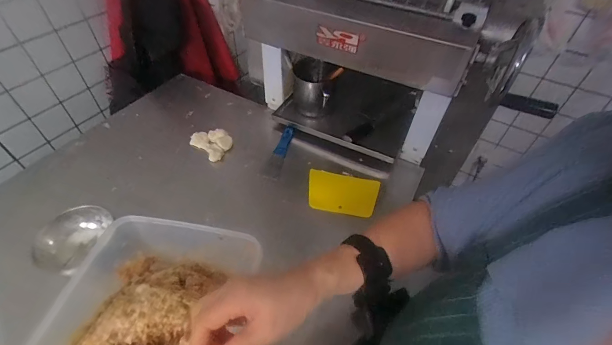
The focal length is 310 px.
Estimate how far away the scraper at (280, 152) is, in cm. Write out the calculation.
Edges: (293, 127), (268, 177)
Real size ~ 14.1 cm
Size in pixels = sqrt((293 - 268)**2 + (177 - 127)**2) = 56 px
Distance from the camera = focal length * real size / size in pixels = 310 * 14.1 / 56 = 78.1 cm
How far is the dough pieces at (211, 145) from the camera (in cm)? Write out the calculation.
Edges: (192, 134), (222, 158)
Real size ~ 9.8 cm
Size in pixels = sqrt((222 - 192)**2 + (158 - 134)**2) = 38 px
Distance from the camera = focal length * real size / size in pixels = 310 * 9.8 / 38 = 79.9 cm
